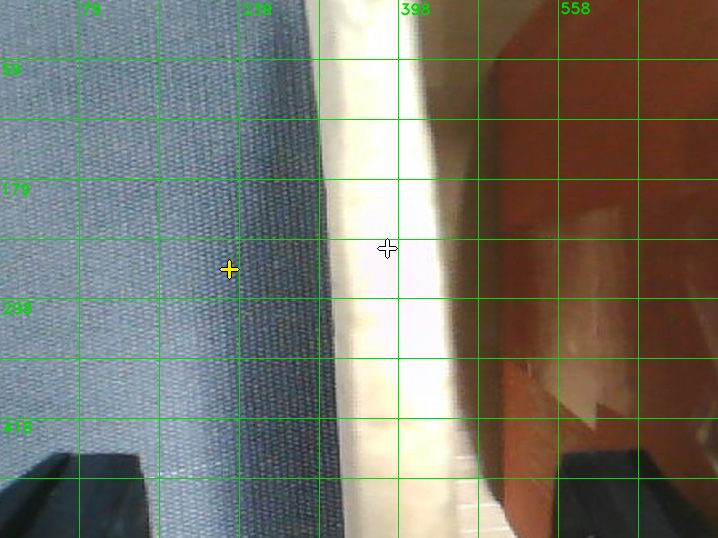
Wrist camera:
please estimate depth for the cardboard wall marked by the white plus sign approximately 74 mm
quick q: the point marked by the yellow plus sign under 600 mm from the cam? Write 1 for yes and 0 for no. 1
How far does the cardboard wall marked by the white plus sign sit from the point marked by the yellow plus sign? approximately 184 mm
